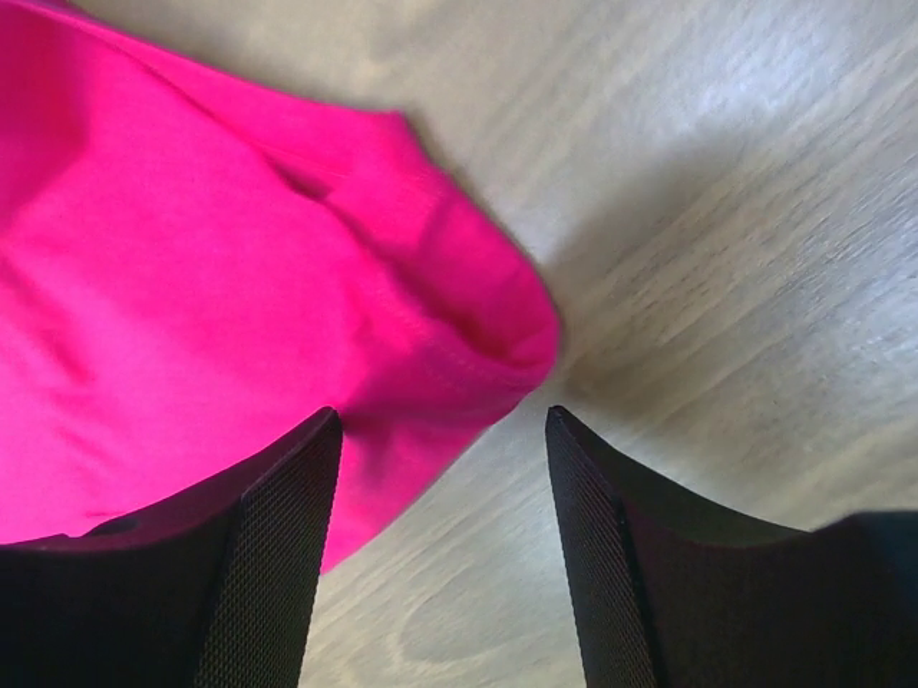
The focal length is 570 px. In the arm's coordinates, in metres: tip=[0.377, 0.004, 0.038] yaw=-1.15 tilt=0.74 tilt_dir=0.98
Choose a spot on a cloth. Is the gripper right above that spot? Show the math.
Cloth: at (217, 287)
Where the gripper would land: (467, 401)
Error right in the image ≈ -0.092 m
Error up in the image ≈ 0.029 m
Image right, in the arm's axes = (cos(yaw), sin(yaw)) = (cos(-1.15), sin(-1.15)) = (0.408, -0.913)
Image up, in the arm's axes = (-sin(yaw), cos(yaw)) = (0.913, 0.408)
Move = error right · image right + error up · image up = -0.092 · (0.408, -0.913) + 0.029 · (0.913, 0.408) = (-0.011, 0.096) m
New position = tip + move = (0.377, 0.004) + (-0.011, 0.096) = (0.366, 0.100) m
Distance to move = √((-0.011)² + 0.096²) = 0.097 m
Lined up (within 0.02 m)? 0.097 ≥ 0.02, so no
